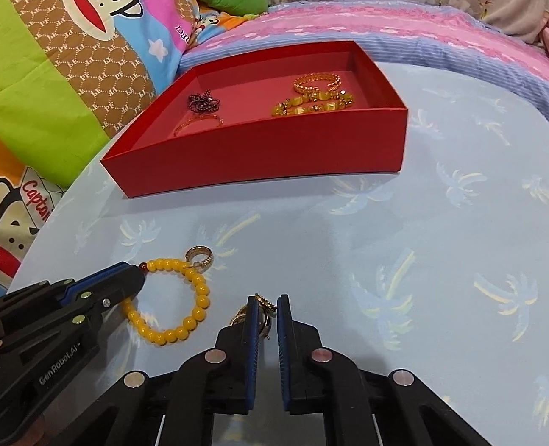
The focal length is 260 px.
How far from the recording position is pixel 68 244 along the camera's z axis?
0.210 metres

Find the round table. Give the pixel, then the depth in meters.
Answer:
(415,261), 0.130 meters

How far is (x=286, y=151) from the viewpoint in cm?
17.1

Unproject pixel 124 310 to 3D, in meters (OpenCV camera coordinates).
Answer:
(-0.098, 0.056, 0.145)

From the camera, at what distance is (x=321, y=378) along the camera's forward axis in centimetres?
6.7

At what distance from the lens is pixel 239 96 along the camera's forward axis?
0.322 meters

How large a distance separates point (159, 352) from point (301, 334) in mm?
92

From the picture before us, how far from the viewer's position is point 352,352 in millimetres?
109

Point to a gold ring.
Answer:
(263, 314)

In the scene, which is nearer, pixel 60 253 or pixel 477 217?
pixel 477 217

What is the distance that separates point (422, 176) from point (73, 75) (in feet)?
1.617

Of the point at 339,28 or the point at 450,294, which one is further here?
the point at 339,28

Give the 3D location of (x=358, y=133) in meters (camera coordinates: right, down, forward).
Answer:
(0.052, -0.056, 0.152)

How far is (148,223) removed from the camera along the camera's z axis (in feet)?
0.645

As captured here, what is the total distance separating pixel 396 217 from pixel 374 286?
0.160 ft

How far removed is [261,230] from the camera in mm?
167

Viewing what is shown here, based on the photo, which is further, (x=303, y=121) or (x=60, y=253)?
(x=60, y=253)

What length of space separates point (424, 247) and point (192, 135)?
0.163 meters

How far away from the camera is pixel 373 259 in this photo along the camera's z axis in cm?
13.7
